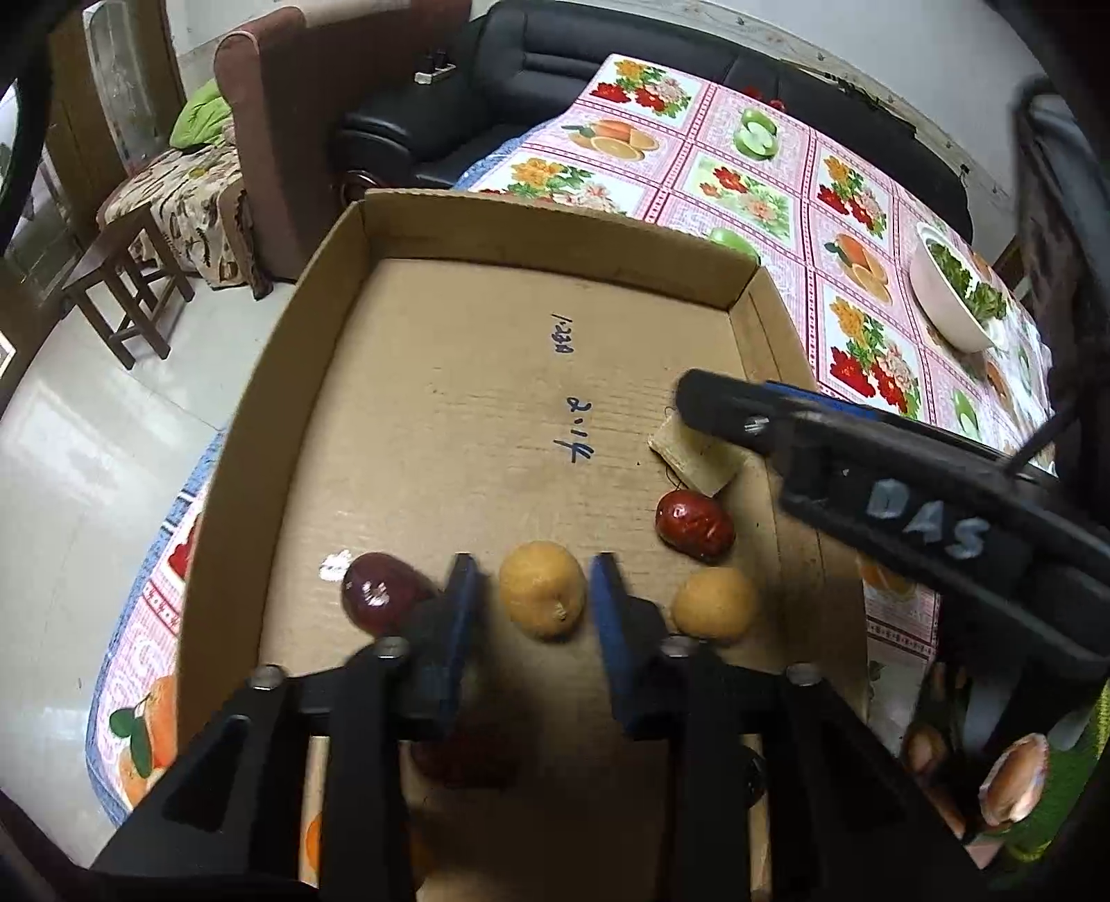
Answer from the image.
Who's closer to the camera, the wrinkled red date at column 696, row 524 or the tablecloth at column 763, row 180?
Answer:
the wrinkled red date
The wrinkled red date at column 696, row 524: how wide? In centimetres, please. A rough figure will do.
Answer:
2 cm
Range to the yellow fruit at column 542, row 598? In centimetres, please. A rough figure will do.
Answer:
12 cm
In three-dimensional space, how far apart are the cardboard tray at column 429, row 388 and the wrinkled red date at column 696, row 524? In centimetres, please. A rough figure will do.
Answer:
11 cm
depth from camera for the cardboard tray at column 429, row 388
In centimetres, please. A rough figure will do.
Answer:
16 cm
